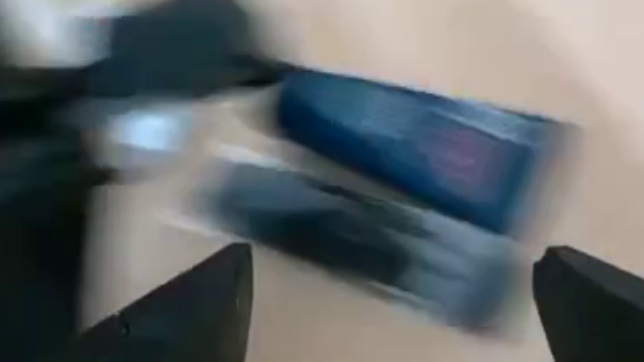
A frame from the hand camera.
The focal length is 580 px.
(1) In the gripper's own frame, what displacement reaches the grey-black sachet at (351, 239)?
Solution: Left 0.5 cm, then down 3.2 cm, then forward 7.1 cm.
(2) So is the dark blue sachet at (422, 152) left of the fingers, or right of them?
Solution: Right.
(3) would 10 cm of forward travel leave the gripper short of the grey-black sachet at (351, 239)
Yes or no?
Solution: No.
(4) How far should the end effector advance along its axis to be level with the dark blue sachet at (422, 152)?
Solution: 7.7 cm.
